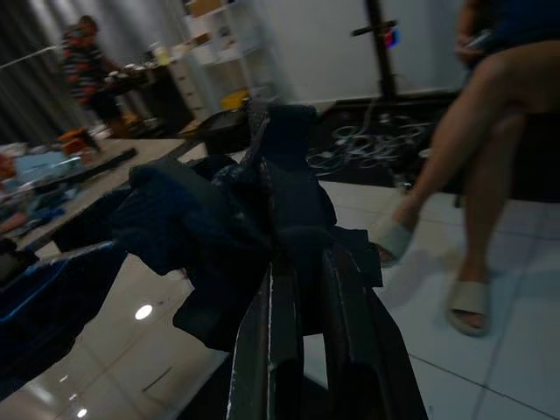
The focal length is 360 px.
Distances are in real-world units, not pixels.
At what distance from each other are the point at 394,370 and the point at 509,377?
96.0 cm

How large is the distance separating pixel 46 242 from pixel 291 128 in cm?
70.8

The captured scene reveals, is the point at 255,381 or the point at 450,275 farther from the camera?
the point at 450,275

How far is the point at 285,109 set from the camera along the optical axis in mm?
147

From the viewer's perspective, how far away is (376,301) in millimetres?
81

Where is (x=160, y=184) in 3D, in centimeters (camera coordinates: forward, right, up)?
(12.2, -4.1, 0.7)

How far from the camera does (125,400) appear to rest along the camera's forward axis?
1.177 m

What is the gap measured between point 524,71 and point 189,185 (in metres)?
0.998

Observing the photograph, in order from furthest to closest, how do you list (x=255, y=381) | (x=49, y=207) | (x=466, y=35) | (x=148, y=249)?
(x=466, y=35) → (x=49, y=207) → (x=148, y=249) → (x=255, y=381)

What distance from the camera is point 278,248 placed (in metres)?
0.101

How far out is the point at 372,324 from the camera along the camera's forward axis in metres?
0.074

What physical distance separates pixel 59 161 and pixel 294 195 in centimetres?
98.0

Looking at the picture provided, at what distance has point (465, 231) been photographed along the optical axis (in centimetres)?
98.6

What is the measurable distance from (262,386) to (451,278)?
1.139 metres

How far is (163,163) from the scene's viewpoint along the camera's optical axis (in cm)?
12.8

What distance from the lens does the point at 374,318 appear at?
0.076 meters

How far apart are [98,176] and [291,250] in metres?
0.884

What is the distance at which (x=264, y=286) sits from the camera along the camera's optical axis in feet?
0.272

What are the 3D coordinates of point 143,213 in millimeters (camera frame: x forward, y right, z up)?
(126, -48, -3)

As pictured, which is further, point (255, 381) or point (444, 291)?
point (444, 291)

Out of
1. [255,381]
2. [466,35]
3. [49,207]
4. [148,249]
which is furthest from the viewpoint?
[466,35]

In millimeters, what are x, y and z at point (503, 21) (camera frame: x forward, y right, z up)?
(1039, 656, 537)
